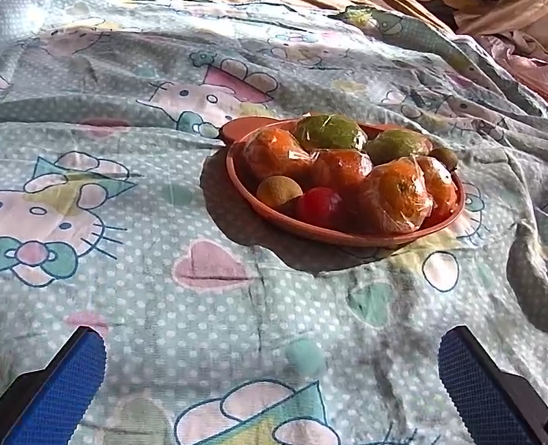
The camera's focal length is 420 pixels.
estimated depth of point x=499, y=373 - 84 mm
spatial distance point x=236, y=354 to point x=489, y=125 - 316 mm
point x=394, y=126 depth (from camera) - 315 mm
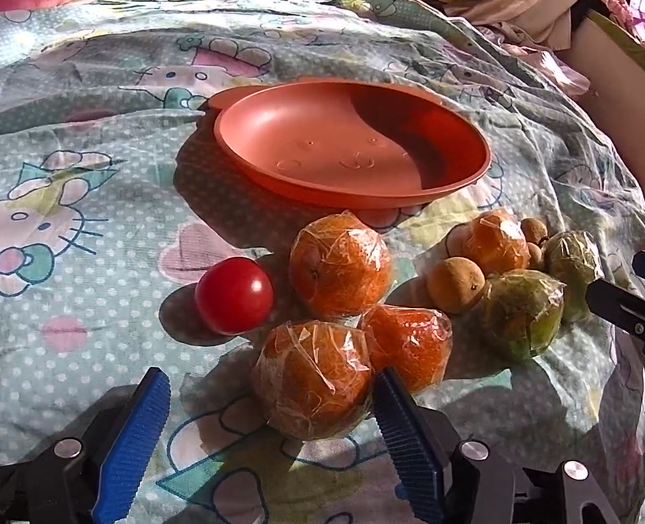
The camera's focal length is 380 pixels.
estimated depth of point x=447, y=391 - 144 mm
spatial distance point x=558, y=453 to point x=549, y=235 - 150 mm
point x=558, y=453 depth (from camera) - 132 mm
